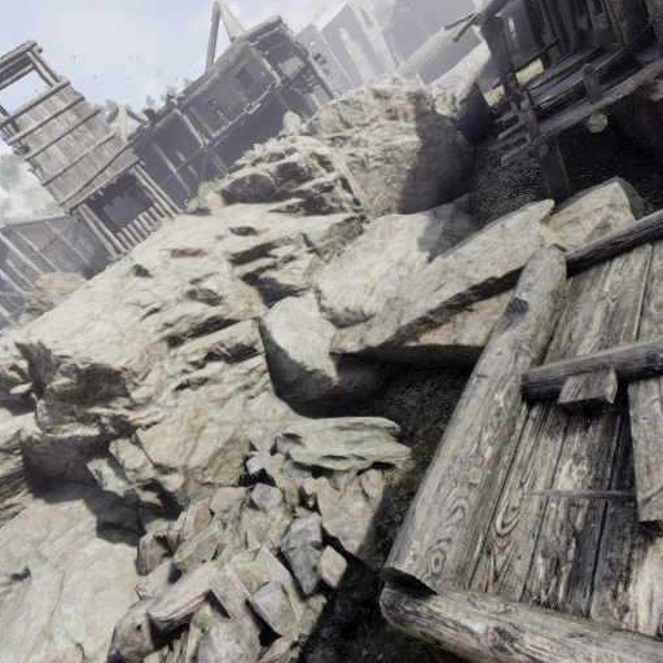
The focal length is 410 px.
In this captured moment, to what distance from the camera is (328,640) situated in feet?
20.4

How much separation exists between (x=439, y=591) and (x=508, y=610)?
52cm

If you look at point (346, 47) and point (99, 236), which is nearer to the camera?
point (99, 236)

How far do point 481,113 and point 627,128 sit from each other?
9.07 m

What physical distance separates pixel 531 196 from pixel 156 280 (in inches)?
457

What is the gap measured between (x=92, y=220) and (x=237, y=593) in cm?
1610

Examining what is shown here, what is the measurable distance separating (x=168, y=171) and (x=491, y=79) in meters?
21.7

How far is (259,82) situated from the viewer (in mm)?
22880

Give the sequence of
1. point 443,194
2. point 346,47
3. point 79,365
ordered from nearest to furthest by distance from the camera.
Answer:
point 79,365 → point 443,194 → point 346,47

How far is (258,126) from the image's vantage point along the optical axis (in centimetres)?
2391

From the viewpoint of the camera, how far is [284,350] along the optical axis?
34.5 ft

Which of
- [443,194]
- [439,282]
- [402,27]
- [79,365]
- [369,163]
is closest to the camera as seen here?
[439,282]

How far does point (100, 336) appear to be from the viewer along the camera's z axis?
9909 mm

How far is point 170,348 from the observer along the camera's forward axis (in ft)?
34.8

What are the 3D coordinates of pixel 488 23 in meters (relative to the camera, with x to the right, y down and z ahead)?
(5.03, -9.91, 13.64)

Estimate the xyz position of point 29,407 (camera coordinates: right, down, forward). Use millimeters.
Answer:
(-8327, 2075, 10978)

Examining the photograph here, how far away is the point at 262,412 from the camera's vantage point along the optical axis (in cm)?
1040

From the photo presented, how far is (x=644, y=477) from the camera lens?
2.58 m

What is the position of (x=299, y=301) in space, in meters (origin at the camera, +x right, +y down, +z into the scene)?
(-0.93, -0.87, 11.71)

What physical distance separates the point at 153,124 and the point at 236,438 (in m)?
20.8

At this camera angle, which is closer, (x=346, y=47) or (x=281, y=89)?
(x=281, y=89)

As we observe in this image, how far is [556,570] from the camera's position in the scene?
278 cm
